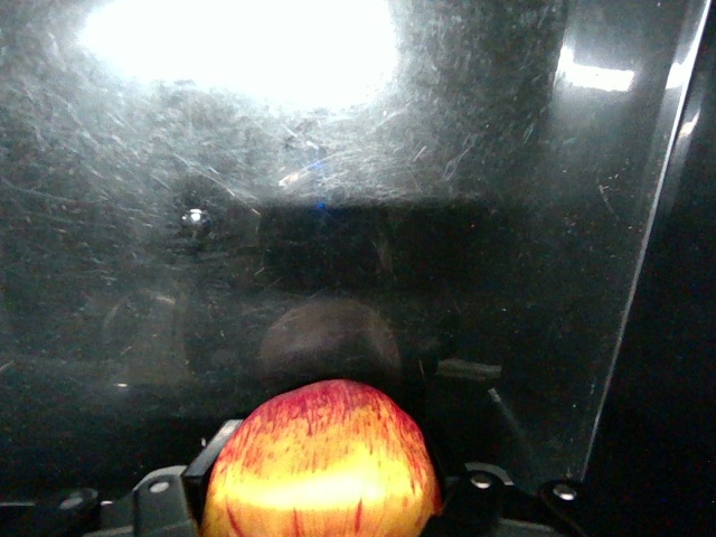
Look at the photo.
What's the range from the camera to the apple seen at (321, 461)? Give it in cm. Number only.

10.7

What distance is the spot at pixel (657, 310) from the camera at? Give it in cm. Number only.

14.3

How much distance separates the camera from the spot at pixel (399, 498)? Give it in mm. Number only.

104

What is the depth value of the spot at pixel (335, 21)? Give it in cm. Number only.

12.0

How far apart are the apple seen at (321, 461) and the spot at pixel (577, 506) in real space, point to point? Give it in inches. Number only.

2.4

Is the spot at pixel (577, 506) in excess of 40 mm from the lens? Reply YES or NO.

YES.

